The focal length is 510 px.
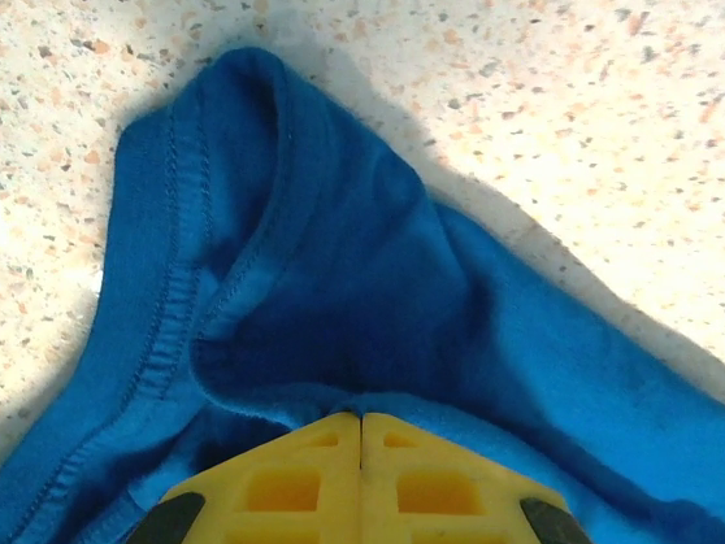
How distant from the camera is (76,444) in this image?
14.1 cm

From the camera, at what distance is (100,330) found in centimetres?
12.8

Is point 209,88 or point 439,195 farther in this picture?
point 439,195

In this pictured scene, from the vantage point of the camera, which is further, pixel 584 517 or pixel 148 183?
pixel 584 517

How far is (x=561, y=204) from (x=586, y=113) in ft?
0.09

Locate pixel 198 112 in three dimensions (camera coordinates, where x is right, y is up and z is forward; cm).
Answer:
(-3.5, 3.4, 10.7)

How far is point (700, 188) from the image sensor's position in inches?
6.44

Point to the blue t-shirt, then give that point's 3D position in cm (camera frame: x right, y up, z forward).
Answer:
(330,283), at (-0.9, -0.3, 13.5)

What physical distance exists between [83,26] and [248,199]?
4.8cm

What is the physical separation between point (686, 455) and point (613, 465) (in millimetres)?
35

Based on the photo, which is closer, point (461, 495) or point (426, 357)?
point (461, 495)

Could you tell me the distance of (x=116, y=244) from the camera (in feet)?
0.39

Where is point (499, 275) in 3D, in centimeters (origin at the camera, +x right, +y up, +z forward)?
(3.9, -0.1, 14.6)

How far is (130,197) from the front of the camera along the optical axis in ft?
0.38

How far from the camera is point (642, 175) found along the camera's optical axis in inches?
6.09

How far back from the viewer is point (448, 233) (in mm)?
141

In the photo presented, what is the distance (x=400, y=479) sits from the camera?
0.227 ft

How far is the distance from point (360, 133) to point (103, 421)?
105 mm
